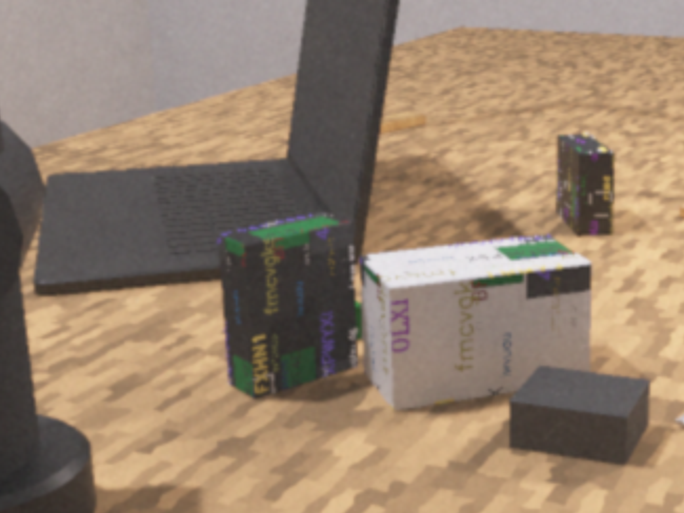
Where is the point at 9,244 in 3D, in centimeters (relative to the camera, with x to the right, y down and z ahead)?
(-13.1, -0.5, 51.9)

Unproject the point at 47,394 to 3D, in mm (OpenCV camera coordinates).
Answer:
(-166, 78, 743)

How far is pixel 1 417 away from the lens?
55.9cm

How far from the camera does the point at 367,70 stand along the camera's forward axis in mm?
939

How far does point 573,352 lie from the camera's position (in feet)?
2.33

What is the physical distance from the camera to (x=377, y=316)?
70.3cm

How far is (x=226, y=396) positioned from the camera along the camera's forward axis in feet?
2.38

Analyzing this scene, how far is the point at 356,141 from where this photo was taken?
37.53 inches

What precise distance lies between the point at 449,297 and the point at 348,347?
0.302ft

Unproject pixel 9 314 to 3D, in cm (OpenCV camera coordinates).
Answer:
(-14.0, 2.5, 55.6)

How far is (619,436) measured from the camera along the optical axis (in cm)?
61.1

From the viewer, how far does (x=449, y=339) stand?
68.9cm

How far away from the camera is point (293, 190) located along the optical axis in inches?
44.55
